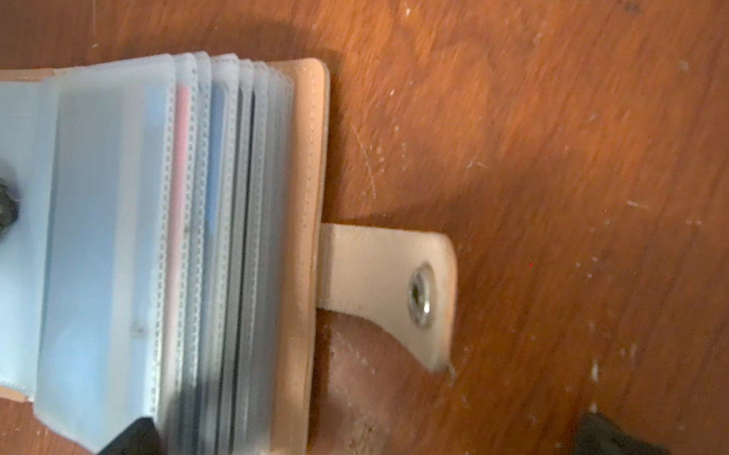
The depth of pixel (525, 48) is 9.8 centimeters.
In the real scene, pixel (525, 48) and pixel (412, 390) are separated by 8.5 centimeters, point to point.
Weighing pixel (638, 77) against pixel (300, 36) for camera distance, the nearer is pixel (638, 77).
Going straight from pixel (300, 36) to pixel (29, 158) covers 9.5 centimeters.
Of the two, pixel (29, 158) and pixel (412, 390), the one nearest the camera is pixel (412, 390).
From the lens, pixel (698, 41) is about 8.8 centimeters away.
